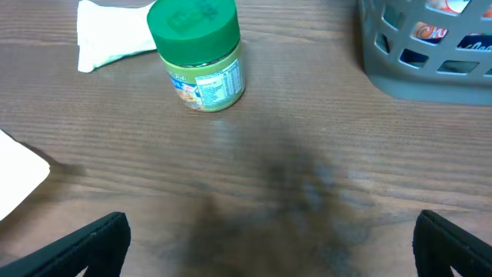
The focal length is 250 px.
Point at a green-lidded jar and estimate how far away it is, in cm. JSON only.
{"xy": [194, 25], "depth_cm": 17.5}
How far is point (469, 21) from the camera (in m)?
0.144
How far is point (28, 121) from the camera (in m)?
0.245
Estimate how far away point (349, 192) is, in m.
0.188
